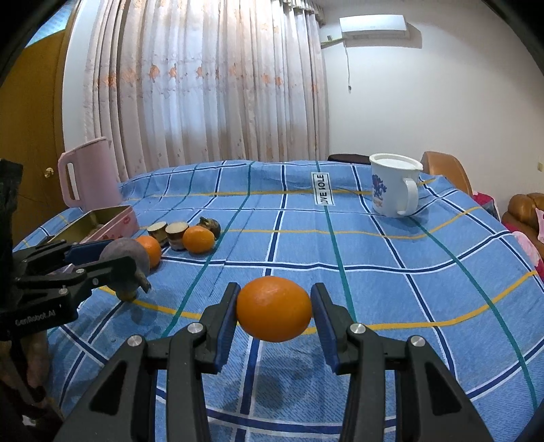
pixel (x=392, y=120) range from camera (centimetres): 183.1
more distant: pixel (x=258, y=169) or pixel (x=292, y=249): pixel (x=258, y=169)
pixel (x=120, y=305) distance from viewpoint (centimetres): 16.7
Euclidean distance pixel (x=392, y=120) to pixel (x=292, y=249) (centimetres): 243.9
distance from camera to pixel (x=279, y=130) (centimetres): 175.7
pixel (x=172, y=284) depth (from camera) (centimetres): 20.2
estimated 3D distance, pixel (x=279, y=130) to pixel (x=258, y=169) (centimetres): 154.1
